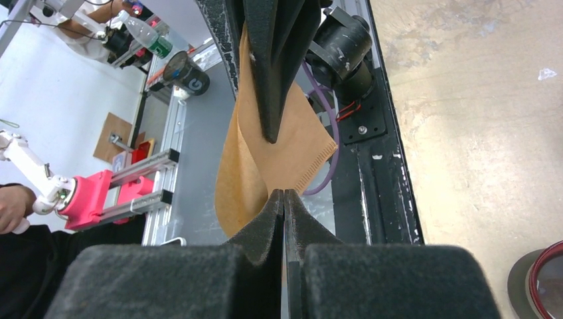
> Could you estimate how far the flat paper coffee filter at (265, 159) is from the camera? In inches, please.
Somewhere near 5.8 inches.
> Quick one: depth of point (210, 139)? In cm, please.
Estimated at 66.9 centimetres.
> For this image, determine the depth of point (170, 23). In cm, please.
It's roughly 88.0 centimetres from the lens.
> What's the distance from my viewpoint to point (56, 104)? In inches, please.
Depth: 87.3 inches.
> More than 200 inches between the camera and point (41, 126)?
no
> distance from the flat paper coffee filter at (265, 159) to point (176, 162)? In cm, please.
roughly 61.5 centimetres
